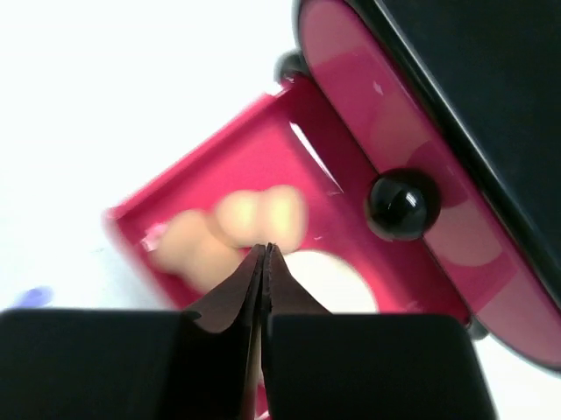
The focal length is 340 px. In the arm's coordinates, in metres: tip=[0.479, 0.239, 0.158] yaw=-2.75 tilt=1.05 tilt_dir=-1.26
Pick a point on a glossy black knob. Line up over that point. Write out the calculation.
Glossy black knob: at (404, 197)
Going straight down, the gripper lands at: (248, 261)
Offset right in the image ≈ 0.054 m
Offset up in the image ≈ 0.023 m
Image right, in the arm's axes = (cos(yaw), sin(yaw)) = (cos(-2.75), sin(-2.75)) = (-0.924, -0.382)
Image up, in the arm's axes = (-sin(yaw), cos(yaw)) = (0.382, -0.924)
Move = offset right × image right + offset up × image up = 0.054 × (-0.924, -0.382) + 0.023 × (0.382, -0.924) = (-0.041, -0.042) m
Target = tip + move = (0.479, 0.239) + (-0.041, -0.042) = (0.438, 0.197) m
Distance to move = √((-0.041)² + (-0.042)²) = 0.059 m
Lined up before moving (within 0.02 m)? 0.059 ≥ 0.02, so no
